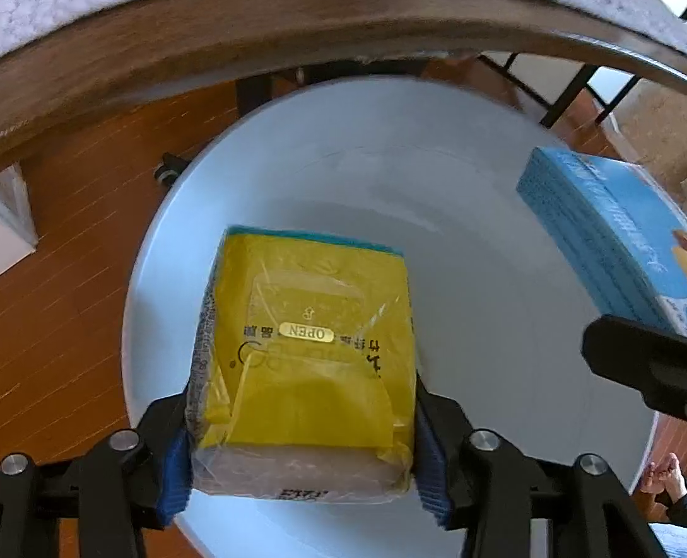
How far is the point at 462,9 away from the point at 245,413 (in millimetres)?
135

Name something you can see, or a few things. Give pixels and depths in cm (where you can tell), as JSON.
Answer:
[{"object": "open white round bin", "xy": [482, 215]}, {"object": "yellow tissue pack", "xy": [305, 360], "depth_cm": 9.1}, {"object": "blue box", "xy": [620, 241]}]

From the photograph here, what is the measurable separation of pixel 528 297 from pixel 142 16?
9.06 inches

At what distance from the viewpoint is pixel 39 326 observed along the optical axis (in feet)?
2.669

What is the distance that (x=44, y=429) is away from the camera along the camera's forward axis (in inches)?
28.79

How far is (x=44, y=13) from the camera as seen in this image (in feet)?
0.234

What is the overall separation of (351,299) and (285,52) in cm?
6.7

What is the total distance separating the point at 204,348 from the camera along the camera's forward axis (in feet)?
0.295

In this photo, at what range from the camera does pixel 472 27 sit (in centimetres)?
10.1

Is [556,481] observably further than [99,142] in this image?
No

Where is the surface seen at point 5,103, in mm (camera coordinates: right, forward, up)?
(-86, 64, 46)

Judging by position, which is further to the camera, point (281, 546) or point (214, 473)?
point (281, 546)

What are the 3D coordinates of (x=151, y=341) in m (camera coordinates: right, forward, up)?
(-0.075, 0.138, -0.025)

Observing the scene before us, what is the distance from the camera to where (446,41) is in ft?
0.343

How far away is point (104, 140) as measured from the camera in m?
1.033

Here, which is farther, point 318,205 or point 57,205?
point 57,205

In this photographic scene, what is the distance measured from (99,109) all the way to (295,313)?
7.2 centimetres

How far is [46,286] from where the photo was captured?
33.51 inches
